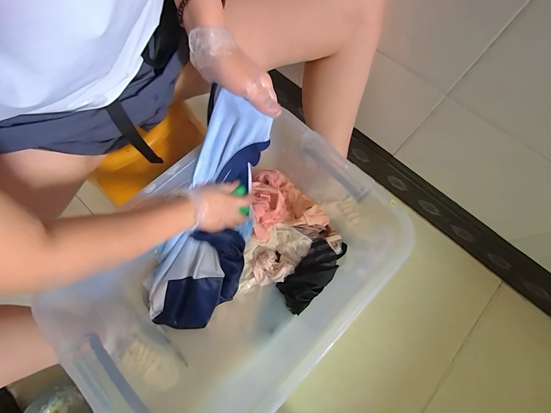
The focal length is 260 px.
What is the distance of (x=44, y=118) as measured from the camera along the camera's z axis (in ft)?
0.999

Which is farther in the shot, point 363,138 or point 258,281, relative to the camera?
point 363,138

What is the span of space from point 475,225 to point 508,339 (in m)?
0.319

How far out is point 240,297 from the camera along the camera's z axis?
1.883 feet

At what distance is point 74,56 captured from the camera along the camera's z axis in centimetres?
20.0

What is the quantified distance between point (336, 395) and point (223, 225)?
0.452 metres

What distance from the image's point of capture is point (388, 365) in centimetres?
60.1

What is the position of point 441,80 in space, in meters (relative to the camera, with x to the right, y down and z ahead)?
(0.265, -0.202, 0.420)

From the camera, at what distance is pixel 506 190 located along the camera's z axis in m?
0.476

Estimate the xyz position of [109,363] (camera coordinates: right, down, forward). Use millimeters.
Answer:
(-242, 229, 384)

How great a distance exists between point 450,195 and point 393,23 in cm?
36.6

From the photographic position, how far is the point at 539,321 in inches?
24.52

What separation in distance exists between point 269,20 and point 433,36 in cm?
24.8

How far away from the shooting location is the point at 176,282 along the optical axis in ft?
1.740

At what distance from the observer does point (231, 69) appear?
1.003 feet

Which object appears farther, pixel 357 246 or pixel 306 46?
pixel 357 246

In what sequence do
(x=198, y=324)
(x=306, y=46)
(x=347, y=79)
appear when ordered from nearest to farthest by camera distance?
(x=306, y=46)
(x=347, y=79)
(x=198, y=324)

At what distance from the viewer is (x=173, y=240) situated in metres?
0.514

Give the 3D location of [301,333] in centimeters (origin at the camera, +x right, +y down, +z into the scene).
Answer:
(5.5, 26.6, 55.0)

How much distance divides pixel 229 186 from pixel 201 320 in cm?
28.5

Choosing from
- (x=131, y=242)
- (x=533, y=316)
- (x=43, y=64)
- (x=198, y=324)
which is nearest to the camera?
(x=43, y=64)

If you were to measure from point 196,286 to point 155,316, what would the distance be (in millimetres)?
115
